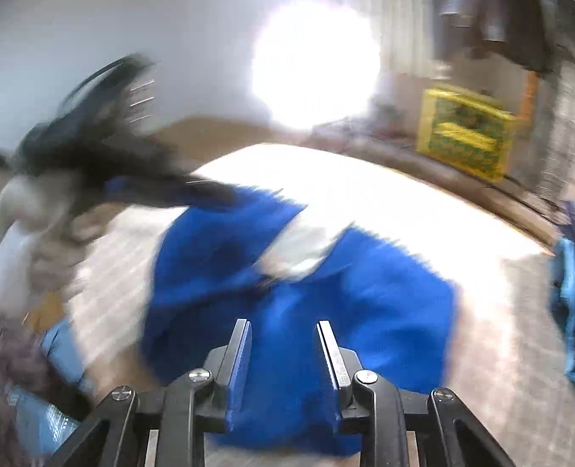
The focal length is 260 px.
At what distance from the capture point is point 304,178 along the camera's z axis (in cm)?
54.9

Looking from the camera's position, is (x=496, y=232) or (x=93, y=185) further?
(x=496, y=232)

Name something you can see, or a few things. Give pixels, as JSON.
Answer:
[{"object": "white strip", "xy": [308, 244]}, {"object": "table", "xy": [511, 366]}]

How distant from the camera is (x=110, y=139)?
11.5cm

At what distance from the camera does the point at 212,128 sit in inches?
80.74

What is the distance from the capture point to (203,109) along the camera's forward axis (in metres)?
2.051

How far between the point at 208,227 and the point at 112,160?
139mm

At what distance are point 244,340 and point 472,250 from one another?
15.90 inches

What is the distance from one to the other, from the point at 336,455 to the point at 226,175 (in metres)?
0.572

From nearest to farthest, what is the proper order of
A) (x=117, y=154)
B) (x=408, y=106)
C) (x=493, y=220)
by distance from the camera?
(x=117, y=154), (x=493, y=220), (x=408, y=106)

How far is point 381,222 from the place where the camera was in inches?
16.04

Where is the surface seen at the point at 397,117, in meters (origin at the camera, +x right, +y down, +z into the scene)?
(0.475, -0.514, 0.969)

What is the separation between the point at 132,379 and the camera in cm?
21.8

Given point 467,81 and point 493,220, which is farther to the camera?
point 467,81

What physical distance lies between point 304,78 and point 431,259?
58.7 cm

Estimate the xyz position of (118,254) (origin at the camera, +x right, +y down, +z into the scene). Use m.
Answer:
(-0.303, 0.031, 0.390)

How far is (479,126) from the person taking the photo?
0.691 metres

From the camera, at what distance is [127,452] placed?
3.9cm
